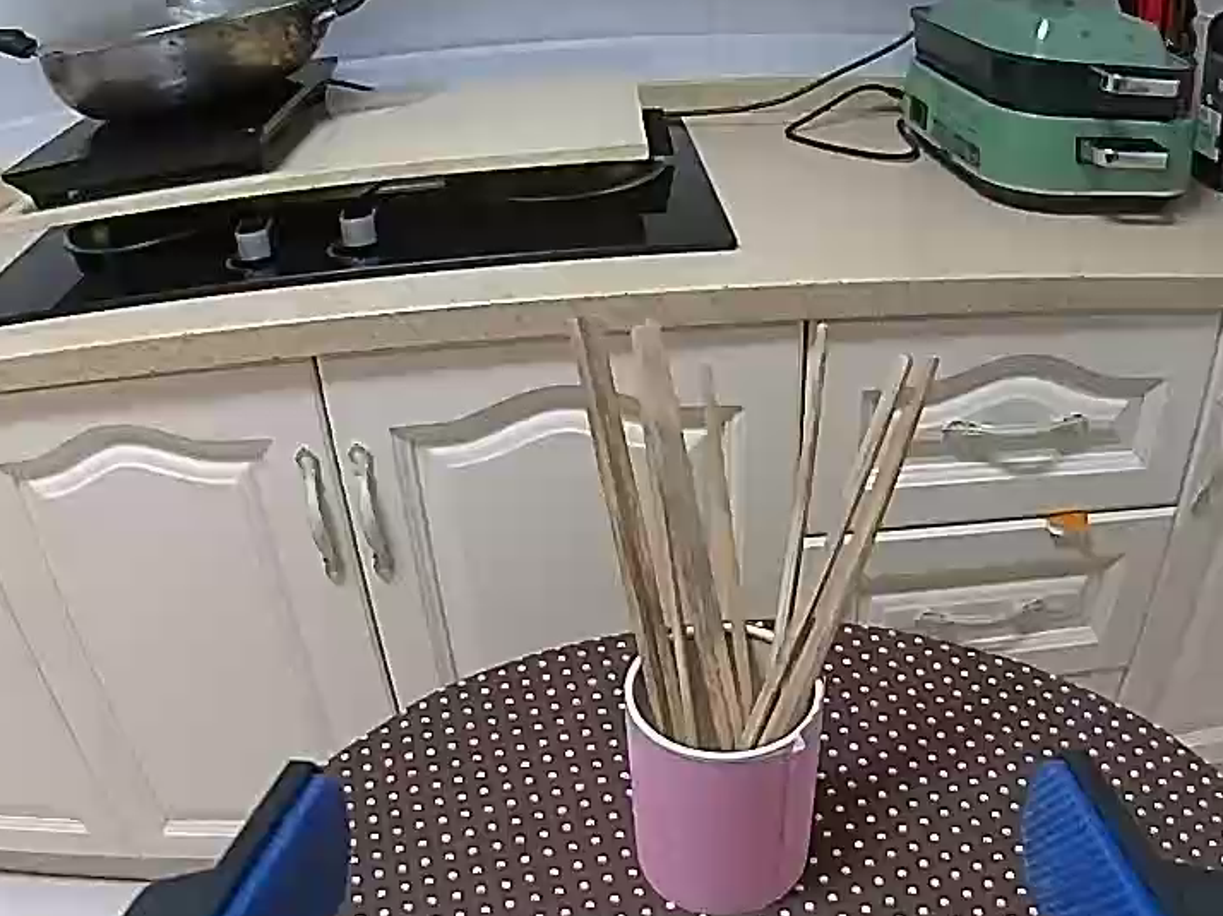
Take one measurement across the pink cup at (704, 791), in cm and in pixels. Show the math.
Real size: about 7.5 cm
Endpoints: (632, 784), (813, 802)
Size in pixels = sqrt((813 - 632)^2 + (802 - 784)^2) = 182 px
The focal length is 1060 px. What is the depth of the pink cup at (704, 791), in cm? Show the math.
Depth = focal length * real size / size in pixels = 1060 * 7.5 / 182 = 43.7 cm
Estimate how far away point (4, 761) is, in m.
1.05
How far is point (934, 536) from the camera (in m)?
0.99
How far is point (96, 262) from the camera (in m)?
0.92
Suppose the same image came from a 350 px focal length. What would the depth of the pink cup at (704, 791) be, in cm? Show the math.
Depth = focal length * real size / size in pixels = 350 * 7.5 / 182 = 14.4 cm
